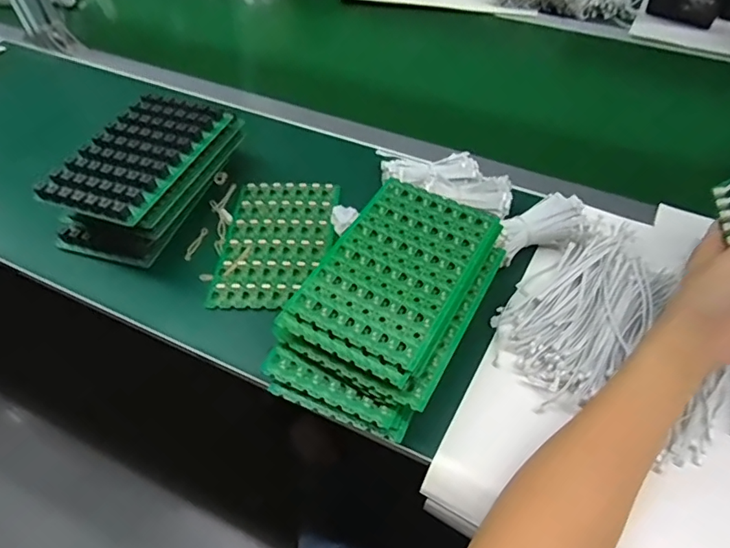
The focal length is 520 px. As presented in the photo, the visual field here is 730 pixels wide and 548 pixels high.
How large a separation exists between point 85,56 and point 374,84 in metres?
0.60

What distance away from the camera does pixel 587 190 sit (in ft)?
2.04

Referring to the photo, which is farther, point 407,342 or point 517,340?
point 517,340

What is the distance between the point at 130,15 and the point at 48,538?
1.26 metres

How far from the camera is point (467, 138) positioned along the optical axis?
123.6 cm

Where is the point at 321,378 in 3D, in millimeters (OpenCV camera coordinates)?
(-36, 89, 443)

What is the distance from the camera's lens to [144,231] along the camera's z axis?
0.54m

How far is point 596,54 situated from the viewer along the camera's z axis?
3.164ft

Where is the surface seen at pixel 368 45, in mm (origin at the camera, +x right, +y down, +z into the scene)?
(9, -507, 1149)

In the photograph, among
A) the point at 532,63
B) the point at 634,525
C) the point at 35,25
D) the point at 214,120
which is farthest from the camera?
the point at 532,63

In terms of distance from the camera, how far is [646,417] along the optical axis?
418mm

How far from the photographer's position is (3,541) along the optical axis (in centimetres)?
111.3

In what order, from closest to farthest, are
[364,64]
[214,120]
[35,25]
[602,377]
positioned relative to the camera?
[602,377], [214,120], [35,25], [364,64]

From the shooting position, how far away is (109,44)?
3.512ft

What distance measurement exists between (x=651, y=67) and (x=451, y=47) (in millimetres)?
383

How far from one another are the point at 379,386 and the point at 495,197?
261mm

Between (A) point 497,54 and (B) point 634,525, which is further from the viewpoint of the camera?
(A) point 497,54

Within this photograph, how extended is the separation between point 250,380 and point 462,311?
0.21 meters

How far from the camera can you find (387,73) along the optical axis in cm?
118.5

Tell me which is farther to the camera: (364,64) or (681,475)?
(364,64)

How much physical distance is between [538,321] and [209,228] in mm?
381

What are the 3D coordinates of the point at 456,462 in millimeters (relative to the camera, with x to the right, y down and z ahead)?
(78, 158, 430)

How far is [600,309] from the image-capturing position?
49.4 centimetres
